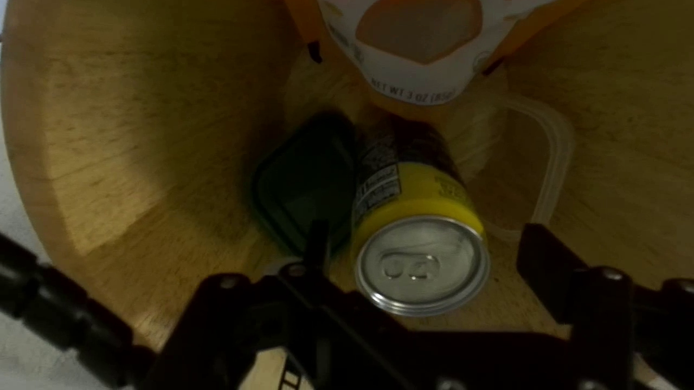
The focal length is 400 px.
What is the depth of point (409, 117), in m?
0.215
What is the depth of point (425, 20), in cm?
16.2
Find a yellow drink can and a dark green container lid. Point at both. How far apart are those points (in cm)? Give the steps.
Yellow drink can: pixel (423, 265), depth ≈ 16.3 cm
Dark green container lid: pixel (306, 179), depth ≈ 25.4 cm
Offset in the image plane ≈ 7.0 cm
Depth offset = 25.4 - 16.3 = 9.1 cm
Distance = sqrt(offset in the image plane^2 + depth offset^2) = sqrt(7.0^2 + 9.1^2) = 11.5 cm
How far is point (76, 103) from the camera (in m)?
0.145
